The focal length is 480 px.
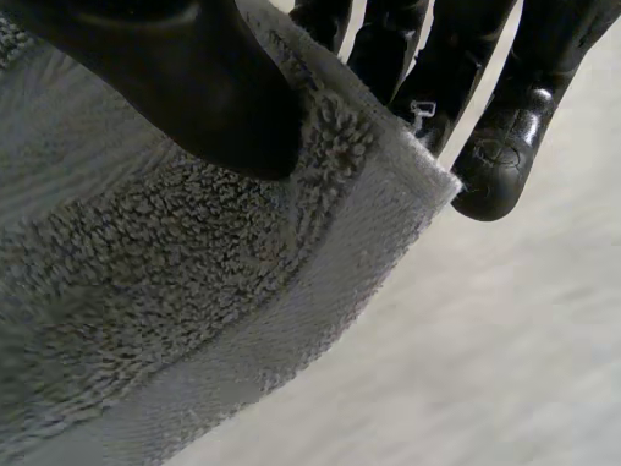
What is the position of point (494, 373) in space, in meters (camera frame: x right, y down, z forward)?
(0.209, 0.160, 0.541)

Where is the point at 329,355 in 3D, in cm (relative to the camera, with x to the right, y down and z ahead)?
(2.1, 13.4, 53.2)

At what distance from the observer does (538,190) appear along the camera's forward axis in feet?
1.965

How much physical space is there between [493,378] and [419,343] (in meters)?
0.092

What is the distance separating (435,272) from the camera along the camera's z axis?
1.860 ft

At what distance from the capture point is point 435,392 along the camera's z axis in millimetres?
533

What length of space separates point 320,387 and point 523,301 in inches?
10.20

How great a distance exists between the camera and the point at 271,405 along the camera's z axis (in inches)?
20.17

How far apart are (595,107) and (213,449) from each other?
25.10 inches

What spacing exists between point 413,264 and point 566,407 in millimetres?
234

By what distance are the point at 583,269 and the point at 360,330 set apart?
0.287 meters

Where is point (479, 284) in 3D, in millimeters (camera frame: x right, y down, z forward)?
(201, 61, 564)

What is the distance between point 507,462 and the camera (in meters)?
0.518

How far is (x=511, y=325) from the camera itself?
55.4 cm

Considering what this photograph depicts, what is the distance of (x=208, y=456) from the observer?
0.493 m

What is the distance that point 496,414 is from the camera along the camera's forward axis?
531 mm

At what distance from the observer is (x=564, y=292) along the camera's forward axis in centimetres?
56.5

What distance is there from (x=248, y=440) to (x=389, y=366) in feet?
0.553
